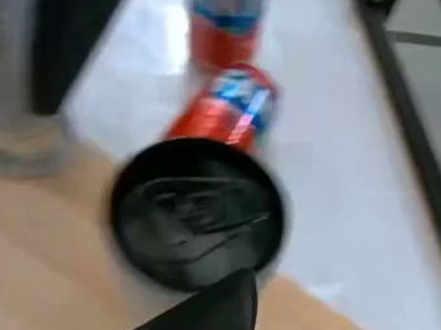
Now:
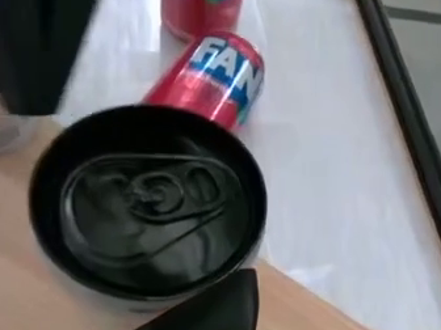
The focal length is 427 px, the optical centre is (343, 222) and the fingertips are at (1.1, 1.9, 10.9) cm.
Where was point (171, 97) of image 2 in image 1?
[196, 123]
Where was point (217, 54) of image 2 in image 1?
[236, 84]
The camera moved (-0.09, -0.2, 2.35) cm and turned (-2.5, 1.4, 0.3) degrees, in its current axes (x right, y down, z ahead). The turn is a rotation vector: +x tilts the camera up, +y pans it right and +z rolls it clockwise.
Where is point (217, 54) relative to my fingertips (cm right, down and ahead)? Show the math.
Match in image 1: (236, 84)
Lens distortion: small
Without the rotation = (236, 84) rotated by (2.5, -1.4, -0.3) degrees = (222, 63)
Parallax in y = 63 - 54 = 9 px, too small to triangulate
Depth by eye ≈ 30.1 cm
Right of the camera = (x - centre x) · depth / focal length = (217 - 343) · 30.1 / 427 = -8.9 cm
Down from the camera = (y - centre y) · depth / focal length = (54 - 222) · 30.1 / 427 = -11.8 cm
Offset = (right, down, depth) - fingertips = (-8.9, -11.8, 30.1) - (1.1, 1.9, 10.9) = (-10.0, -13.7, 19.2) cm
Between the fingers? no
